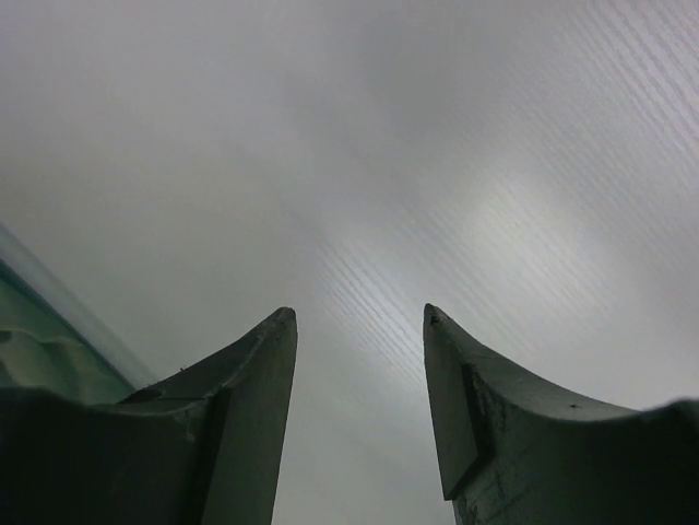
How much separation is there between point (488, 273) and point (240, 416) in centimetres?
18.0

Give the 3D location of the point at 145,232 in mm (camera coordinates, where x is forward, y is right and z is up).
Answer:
(267, -132, 19)

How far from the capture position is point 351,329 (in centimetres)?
26.0

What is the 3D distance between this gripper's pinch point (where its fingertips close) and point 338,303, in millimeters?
108

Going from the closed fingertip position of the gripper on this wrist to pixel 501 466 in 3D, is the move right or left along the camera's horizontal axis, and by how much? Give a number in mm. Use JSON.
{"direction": "right", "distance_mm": 22}

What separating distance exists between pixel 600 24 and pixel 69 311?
1.180 feet

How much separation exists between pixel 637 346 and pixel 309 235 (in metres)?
0.191

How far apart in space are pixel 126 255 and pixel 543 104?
260 mm

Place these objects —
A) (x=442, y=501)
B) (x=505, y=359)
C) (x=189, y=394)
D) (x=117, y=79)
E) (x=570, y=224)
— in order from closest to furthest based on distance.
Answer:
(x=189, y=394) < (x=505, y=359) < (x=570, y=224) < (x=117, y=79) < (x=442, y=501)

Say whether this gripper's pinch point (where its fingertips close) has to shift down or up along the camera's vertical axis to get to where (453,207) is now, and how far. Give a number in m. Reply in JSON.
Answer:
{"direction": "up", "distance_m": 0.049}

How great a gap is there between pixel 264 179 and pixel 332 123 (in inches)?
1.99

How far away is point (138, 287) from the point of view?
11.06 inches

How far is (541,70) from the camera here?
200 mm

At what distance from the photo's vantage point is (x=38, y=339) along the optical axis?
27.6cm

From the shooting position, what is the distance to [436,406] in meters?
0.121

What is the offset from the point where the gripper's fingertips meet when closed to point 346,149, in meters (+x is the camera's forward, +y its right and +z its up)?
(0.079, -0.005, 0.080)

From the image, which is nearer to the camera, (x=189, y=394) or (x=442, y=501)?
(x=189, y=394)

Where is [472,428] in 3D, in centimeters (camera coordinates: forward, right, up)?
(8.2, 2.3, -3.2)

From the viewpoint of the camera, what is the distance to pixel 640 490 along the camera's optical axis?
38 millimetres

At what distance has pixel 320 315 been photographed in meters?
0.261

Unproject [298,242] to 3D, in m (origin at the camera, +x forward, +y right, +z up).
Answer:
(0.249, -0.033, 0.012)

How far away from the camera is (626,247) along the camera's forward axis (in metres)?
0.216

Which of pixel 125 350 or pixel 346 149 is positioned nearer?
pixel 346 149

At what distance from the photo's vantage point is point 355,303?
254 millimetres

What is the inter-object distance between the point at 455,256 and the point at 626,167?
92 millimetres

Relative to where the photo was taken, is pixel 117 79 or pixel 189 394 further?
pixel 117 79

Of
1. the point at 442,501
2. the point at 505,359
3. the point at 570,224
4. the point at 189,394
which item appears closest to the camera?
the point at 189,394
